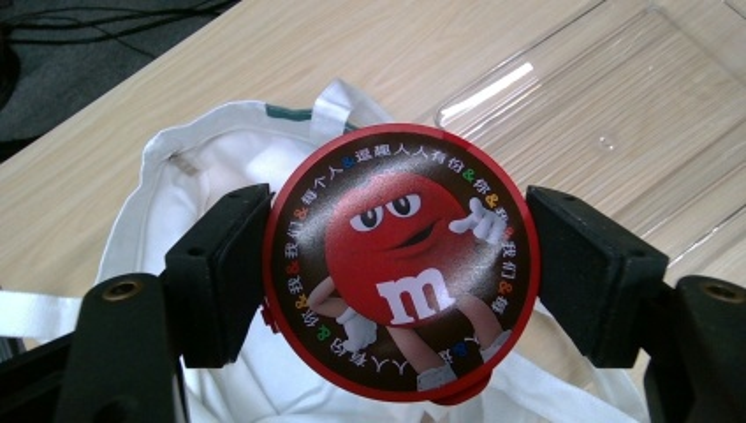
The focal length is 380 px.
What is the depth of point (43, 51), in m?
1.242
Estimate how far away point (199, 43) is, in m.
0.386
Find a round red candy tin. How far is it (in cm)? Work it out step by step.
Location: (402, 242)
Edges: (396, 401), (406, 124)
Apparent size = sqrt((406 - 396)^2 + (401 - 124)^2) = 277 px
Real size ≈ 5.8 cm
Distance = focal length * real size / apparent size = 380 * 5.8 / 277 = 8.0 cm
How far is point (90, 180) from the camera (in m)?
0.358
